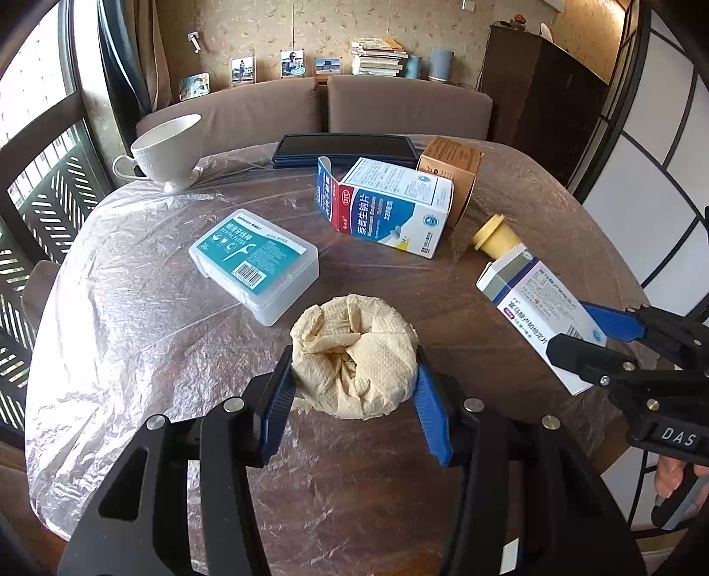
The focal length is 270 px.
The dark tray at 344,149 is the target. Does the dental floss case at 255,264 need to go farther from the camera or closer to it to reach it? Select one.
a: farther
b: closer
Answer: a: farther
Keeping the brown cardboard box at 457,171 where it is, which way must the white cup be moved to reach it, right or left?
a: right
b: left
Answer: a: right
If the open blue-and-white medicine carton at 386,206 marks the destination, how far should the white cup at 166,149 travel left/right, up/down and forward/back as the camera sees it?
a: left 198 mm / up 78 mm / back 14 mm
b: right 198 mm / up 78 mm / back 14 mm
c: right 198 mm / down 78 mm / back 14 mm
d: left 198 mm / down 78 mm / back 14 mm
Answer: c: right 198 mm / down 78 mm / back 14 mm
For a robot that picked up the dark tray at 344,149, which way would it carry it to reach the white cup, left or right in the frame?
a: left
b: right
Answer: a: left
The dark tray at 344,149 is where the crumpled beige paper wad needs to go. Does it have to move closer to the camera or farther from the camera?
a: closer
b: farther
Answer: b: farther
